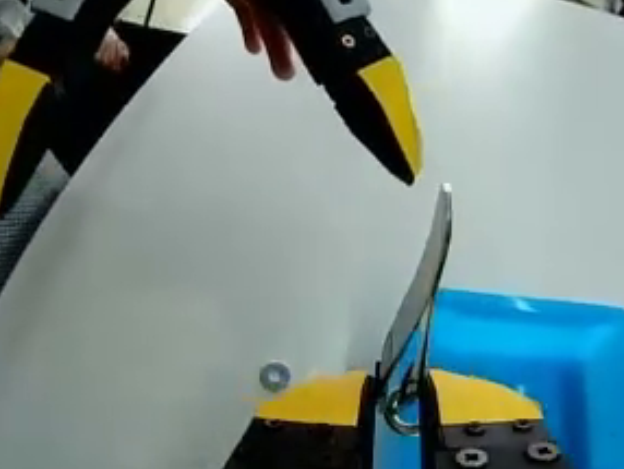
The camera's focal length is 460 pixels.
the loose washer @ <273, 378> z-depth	23.5 centimetres.
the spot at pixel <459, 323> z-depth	21.7 centimetres.
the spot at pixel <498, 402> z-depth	9.0 centimetres.
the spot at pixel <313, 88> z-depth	39.3 centimetres.
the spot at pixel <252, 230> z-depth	29.6 centimetres.
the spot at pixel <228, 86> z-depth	39.4 centimetres.
